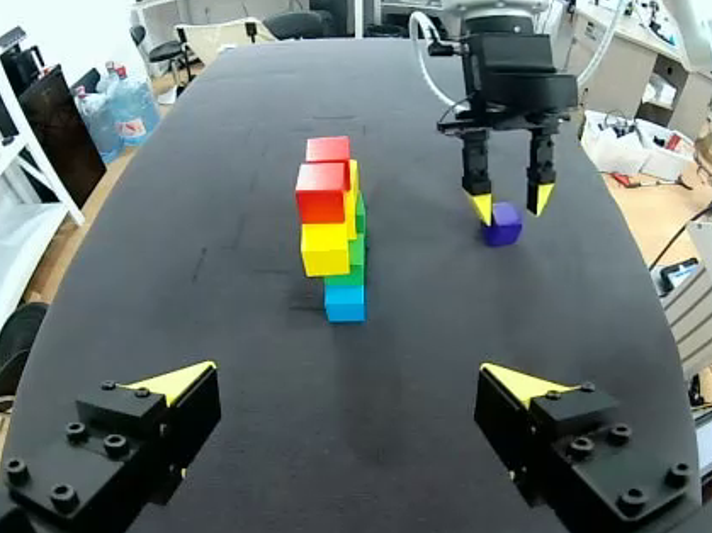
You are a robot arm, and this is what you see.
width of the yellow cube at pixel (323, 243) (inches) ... 1.2
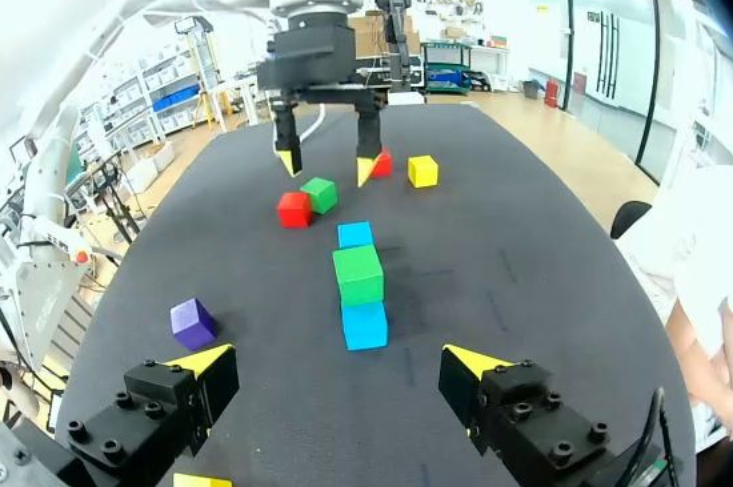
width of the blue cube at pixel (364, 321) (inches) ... 1.2
